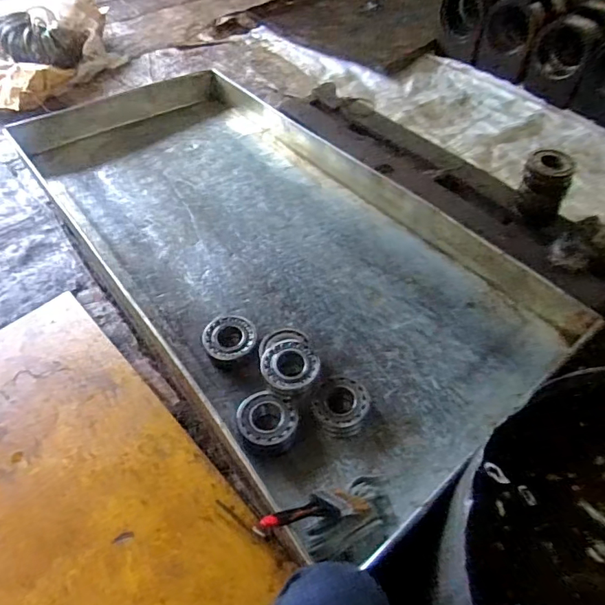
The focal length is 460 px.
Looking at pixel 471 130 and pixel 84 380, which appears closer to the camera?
pixel 84 380

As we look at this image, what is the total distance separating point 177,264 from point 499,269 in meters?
0.756

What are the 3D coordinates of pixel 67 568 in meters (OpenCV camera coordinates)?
(-0.428, 0.485, 0.853)

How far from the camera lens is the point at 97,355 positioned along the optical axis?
1.115 meters

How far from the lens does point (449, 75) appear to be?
201.2 centimetres

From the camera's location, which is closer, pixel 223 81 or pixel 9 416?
pixel 9 416

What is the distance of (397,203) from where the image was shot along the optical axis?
1.178 m

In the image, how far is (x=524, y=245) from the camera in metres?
1.184

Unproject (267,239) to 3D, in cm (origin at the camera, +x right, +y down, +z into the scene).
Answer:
(-8.9, -16.2, 119.7)

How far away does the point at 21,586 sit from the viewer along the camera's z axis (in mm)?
840

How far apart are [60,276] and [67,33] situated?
3.976ft

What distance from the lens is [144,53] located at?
2.097 metres

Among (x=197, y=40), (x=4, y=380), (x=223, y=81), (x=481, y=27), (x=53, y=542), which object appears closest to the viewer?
(x=53, y=542)

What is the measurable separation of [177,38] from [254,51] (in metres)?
0.431

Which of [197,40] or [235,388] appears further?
[197,40]

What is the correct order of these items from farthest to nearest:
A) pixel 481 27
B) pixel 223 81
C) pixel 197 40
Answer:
pixel 197 40 → pixel 481 27 → pixel 223 81

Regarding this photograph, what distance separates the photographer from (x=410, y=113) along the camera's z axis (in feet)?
5.626

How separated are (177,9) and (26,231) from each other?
5.460 feet

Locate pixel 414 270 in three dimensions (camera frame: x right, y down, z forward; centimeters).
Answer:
(26.5, -7.6, 109.3)

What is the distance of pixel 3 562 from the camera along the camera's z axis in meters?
0.863

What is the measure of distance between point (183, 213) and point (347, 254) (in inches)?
18.55

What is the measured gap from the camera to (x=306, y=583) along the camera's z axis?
45.2 cm

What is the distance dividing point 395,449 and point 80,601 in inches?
24.18
